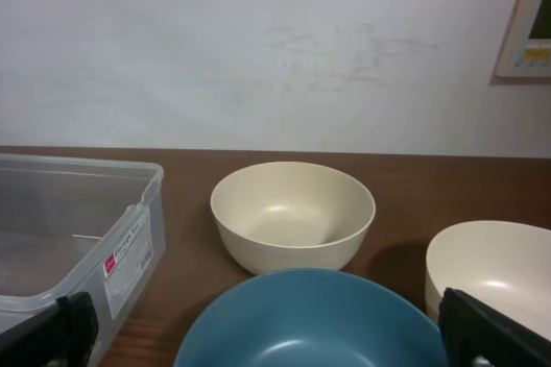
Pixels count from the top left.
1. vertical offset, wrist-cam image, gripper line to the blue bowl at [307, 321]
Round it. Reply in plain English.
Viewed through the wrist-mounted camera, the blue bowl at [307, 321] is displaced vertically from the gripper's boresight by 13cm down.
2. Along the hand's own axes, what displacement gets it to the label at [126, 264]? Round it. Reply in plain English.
The TCP reaches the label at [126, 264] after a tool-frame translation of 11cm left, 10cm down and 16cm forward.
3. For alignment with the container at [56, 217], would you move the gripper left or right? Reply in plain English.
Horizontally, the container at [56, 217] is offset from the gripper to the left.
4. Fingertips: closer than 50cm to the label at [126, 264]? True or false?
True
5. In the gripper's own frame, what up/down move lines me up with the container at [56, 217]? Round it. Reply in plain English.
The up/down offset of the container at [56, 217] from the tool axis, in the gripper's own frame, is 12cm down.
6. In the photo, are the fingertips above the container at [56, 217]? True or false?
False.
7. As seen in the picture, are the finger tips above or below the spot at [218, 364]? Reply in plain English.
In the picture, the finger tips are above the spot at [218, 364].
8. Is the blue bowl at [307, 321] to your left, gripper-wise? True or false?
False
